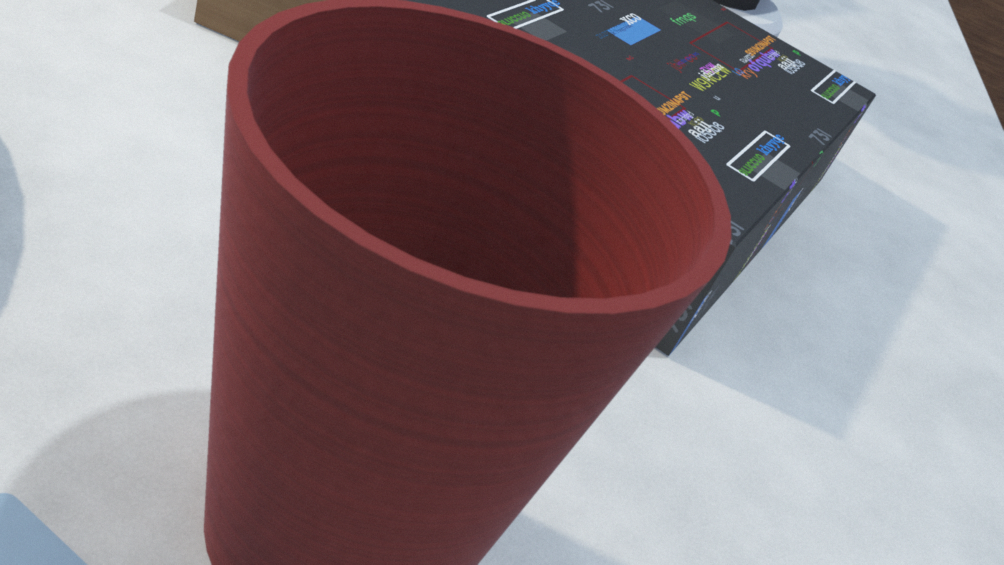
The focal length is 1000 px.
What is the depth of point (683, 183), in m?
0.183
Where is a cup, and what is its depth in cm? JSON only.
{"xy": [395, 347], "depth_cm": 14.1}
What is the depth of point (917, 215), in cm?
46.7
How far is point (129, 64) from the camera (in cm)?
34.4
